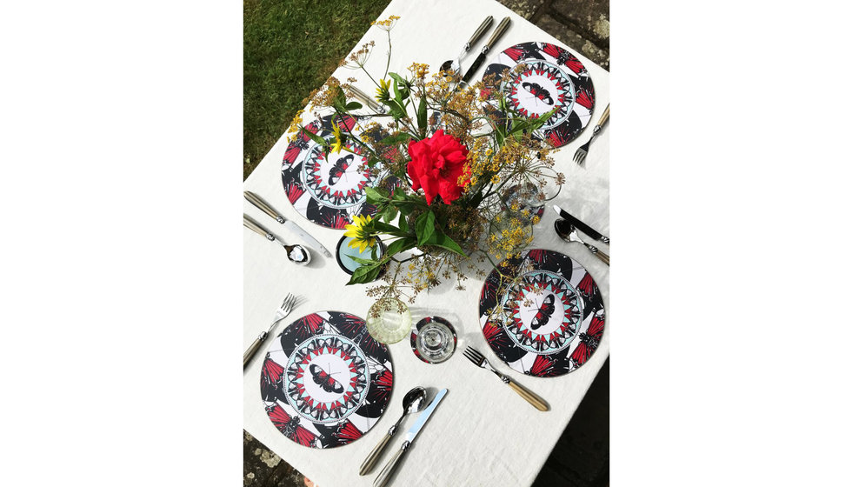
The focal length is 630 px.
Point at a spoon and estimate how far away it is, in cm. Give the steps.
Pixel: (408, 409)
Endpoints: (361, 474), (422, 388)
Span in pixels = √((422 − 361)² + (474 − 388)²) = 105 px
Actual span ≈ 21.3 cm
Distance from the camera = focal length × actual span / span in pixels = 630 × 21.3 / 105 = 127.8 cm
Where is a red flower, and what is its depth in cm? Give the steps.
Pixel: (438, 166)
Endpoints: (435, 132), (445, 203)
Span in pixels = √((445 − 435)² + (203 − 132)²) = 72 px
Actual span ≈ 10.8 cm
Distance from the camera = focal length × actual span / span in pixels = 630 × 10.8 / 72 = 94.5 cm
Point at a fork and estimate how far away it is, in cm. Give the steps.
Pixel: (505, 378)
Endpoints: (464, 349), (547, 410)
Span in pixels = √((547 − 464)² + (410 − 349)²) = 103 px
Actual span ≈ 20.6 cm
Distance from the camera = focal length × actual span / span in pixels = 630 × 20.6 / 103 = 126.0 cm
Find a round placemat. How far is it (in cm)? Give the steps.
Pixel: (326, 379)
Endpoints: (300, 443), (352, 315)
Span in pixels = √((352 − 300)² + (443 − 315)²) = 138 px
Actual span ≈ 28.3 cm
Distance from the camera = focal length × actual span / span in pixels = 630 × 28.3 / 138 = 129.2 cm
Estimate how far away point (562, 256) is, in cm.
129.1
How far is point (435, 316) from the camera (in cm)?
129.3
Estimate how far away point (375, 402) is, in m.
1.26
